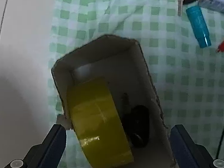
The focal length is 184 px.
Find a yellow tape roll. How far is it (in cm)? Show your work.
Pixel: (99, 123)
Opposite edges: (75, 133), (119, 117)
Span in the image = sqrt((119 - 75)^2 + (133 - 117)^2) = 47 px
Actual span ≈ 4.4 cm
Depth = focal length * actual span / span in the image = 184 * 4.4 / 47 = 17.2 cm
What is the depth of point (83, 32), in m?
0.262
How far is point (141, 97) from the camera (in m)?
0.271
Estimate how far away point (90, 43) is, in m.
0.164
